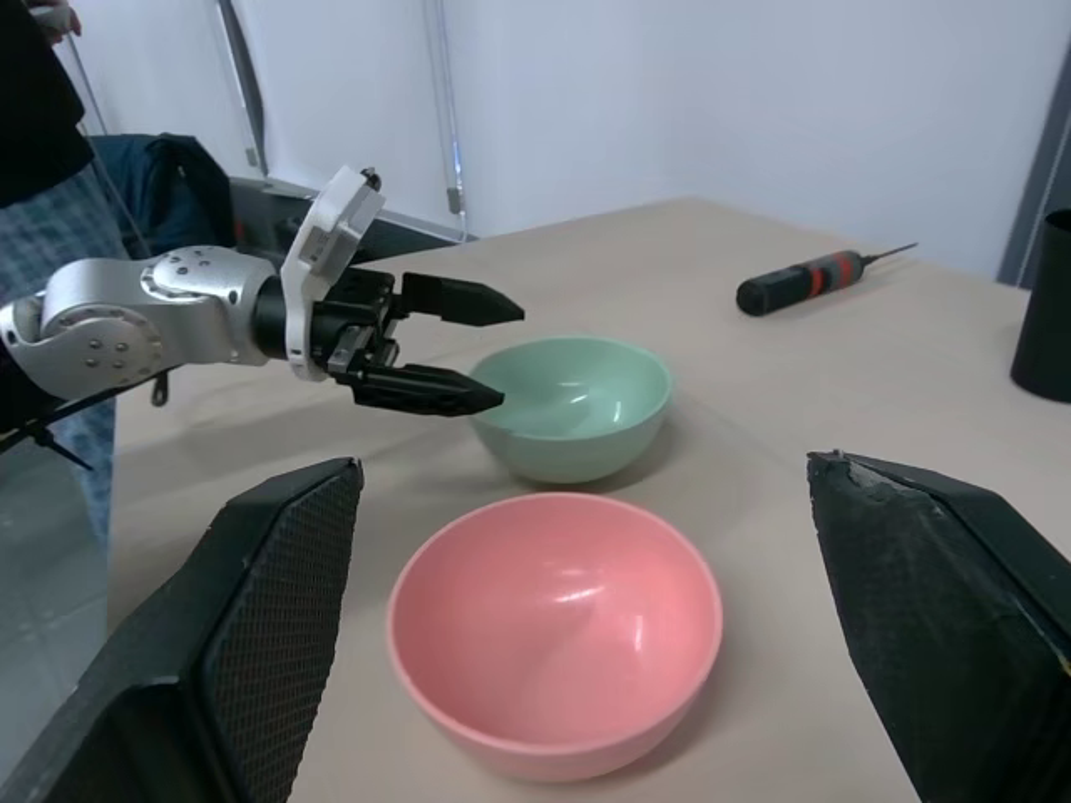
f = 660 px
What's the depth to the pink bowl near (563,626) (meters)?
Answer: The camera is 0.303 meters from the pink bowl near (563,626).
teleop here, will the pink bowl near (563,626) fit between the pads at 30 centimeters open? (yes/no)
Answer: yes
